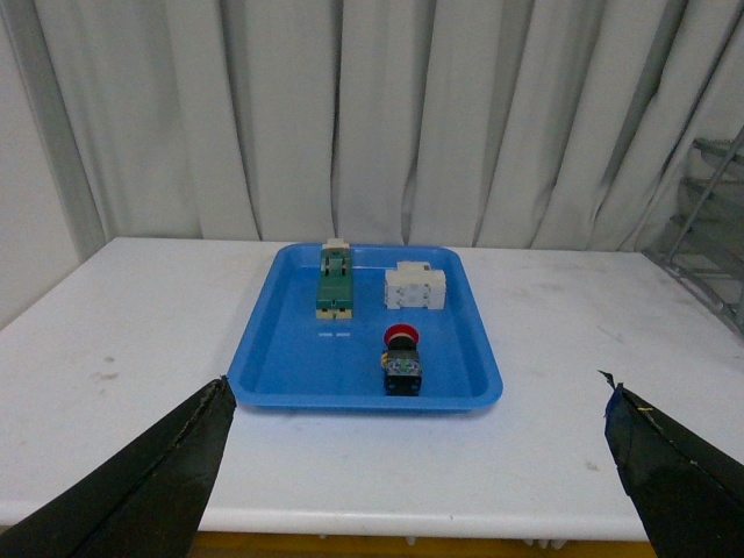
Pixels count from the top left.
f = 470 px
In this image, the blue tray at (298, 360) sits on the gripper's left.
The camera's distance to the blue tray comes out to 50.4 cm.
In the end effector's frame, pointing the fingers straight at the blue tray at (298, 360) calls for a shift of 8.8 cm left and 25.3 cm down.
